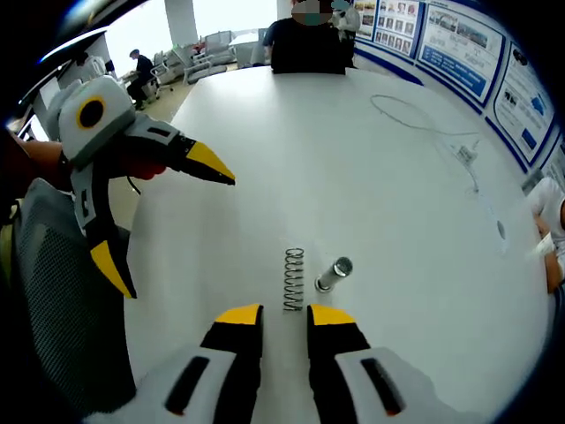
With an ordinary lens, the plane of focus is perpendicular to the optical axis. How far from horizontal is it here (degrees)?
approximately 31 degrees
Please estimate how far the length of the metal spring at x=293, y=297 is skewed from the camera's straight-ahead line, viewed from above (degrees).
approximately 5 degrees
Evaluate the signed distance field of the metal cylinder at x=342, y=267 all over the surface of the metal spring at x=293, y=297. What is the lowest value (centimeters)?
approximately 1.0cm
